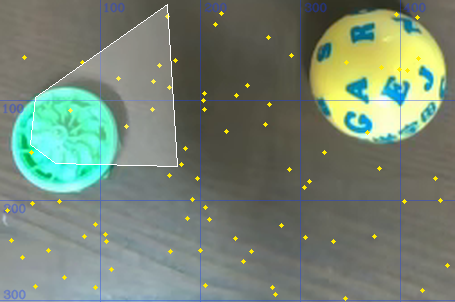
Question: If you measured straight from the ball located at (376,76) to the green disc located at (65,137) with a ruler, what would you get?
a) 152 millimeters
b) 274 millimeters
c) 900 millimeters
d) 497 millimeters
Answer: a

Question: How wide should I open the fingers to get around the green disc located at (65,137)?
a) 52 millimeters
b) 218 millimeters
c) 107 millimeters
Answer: a

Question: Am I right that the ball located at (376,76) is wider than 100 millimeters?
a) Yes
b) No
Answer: b

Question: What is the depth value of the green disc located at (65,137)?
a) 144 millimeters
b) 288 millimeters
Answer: b

